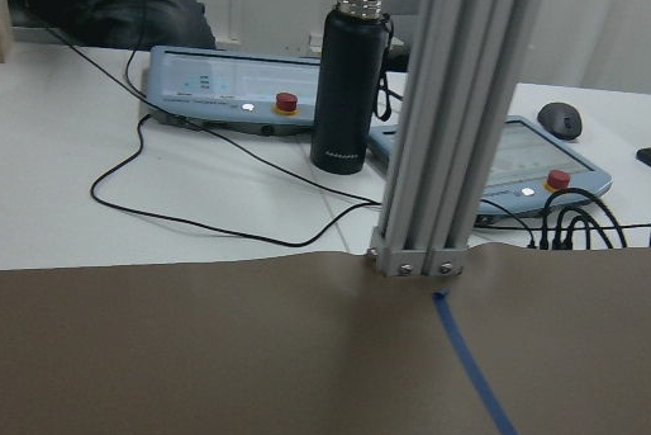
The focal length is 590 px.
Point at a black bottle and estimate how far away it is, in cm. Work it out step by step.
Position in the image: (356, 28)
Endpoints: (320, 70), (378, 77)
Apparent size = sqrt((378 - 320)^2 + (77 - 70)^2) = 58 px
Physical size: about 6.8 cm
Depth = focal length * physical size / apparent size = 590 * 6.8 / 58 = 69.2 cm
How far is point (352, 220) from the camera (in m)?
0.670
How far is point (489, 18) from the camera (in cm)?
32.2
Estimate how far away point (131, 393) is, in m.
0.307
